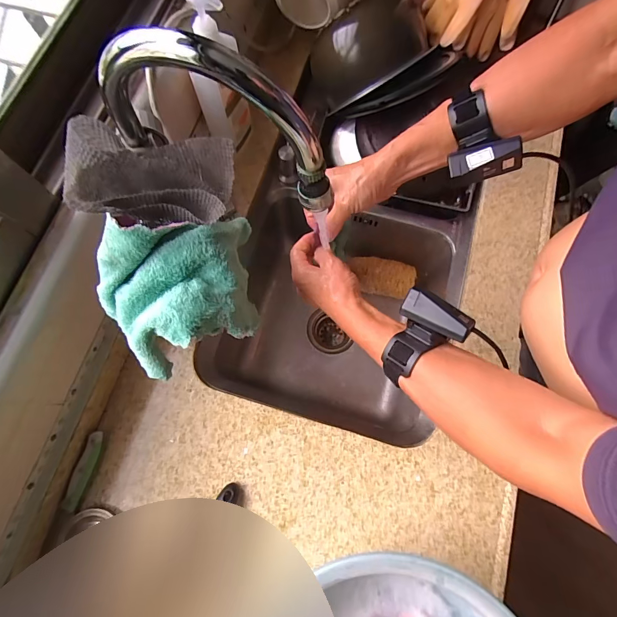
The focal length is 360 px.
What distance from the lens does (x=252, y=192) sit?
2.091 ft

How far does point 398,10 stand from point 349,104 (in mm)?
149

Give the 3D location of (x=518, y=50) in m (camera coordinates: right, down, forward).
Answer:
(0.202, -0.248, 0.350)

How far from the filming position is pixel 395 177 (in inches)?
17.09

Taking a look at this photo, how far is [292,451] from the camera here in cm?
50.9

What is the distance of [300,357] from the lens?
30.16 inches

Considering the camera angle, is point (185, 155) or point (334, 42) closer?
point (185, 155)

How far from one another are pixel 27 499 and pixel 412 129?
0.63 m

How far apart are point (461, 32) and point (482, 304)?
17.18 inches

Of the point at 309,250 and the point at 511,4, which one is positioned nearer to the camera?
the point at 309,250

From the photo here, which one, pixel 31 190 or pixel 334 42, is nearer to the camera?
pixel 31 190

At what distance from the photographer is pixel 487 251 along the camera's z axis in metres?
0.59

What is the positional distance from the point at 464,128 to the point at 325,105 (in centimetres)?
38.0

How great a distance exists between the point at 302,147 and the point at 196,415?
398 millimetres

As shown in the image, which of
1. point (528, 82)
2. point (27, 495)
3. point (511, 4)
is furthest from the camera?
point (511, 4)

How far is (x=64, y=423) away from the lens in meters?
0.47

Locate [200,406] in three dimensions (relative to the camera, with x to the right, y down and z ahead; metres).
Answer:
(-0.156, 0.142, 0.528)

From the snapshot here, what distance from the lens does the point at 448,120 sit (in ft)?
1.28

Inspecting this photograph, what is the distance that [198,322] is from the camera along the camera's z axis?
32.6cm

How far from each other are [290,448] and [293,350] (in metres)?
0.28

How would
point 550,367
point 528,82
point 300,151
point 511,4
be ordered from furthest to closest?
1. point 511,4
2. point 550,367
3. point 528,82
4. point 300,151

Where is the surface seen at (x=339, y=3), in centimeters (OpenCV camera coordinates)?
(5.3, -51.9, 61.9)

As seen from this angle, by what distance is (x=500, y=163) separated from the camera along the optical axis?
36.7 cm
